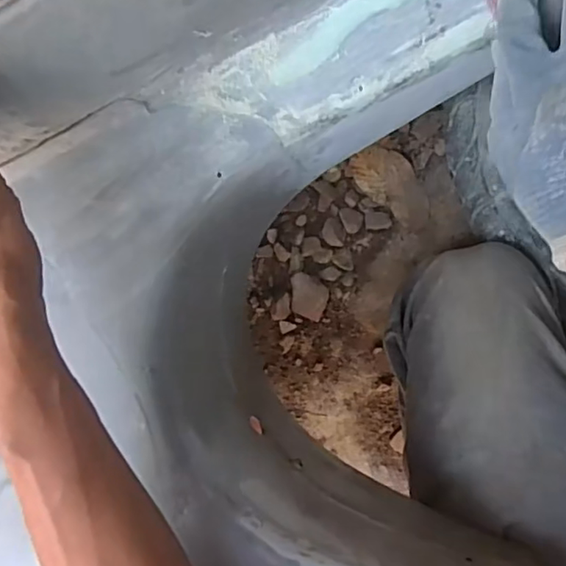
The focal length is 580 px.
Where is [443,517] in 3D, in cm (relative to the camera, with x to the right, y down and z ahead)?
(13.1, 19.0, 47.6)

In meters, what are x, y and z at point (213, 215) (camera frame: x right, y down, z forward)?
(-0.048, -0.048, 0.403)

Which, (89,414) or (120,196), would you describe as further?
(120,196)

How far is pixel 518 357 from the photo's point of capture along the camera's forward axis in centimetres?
50.8

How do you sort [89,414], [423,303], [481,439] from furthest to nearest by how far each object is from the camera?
[423,303] → [481,439] → [89,414]

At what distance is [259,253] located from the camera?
74.7 cm

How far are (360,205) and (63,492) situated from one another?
20.34 inches

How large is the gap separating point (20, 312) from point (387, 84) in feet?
0.855

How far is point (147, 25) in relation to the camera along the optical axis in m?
0.308

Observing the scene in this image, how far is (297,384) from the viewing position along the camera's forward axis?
2.490 ft

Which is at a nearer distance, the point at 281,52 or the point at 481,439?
the point at 281,52

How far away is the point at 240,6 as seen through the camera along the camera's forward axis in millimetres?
329

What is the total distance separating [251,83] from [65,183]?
0.142 metres

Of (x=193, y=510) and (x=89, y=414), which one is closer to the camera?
(x=89, y=414)

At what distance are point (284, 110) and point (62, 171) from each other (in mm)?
154

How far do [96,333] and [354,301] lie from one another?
0.407 metres

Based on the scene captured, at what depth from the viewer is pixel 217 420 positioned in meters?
0.424

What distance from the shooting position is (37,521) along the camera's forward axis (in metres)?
0.294

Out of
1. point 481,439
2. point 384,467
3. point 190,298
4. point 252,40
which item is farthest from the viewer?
point 384,467

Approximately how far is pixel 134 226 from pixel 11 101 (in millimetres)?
106

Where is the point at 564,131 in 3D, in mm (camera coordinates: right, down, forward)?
(155, -84, 309)

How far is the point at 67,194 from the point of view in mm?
393

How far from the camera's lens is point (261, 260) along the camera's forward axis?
74.9 cm
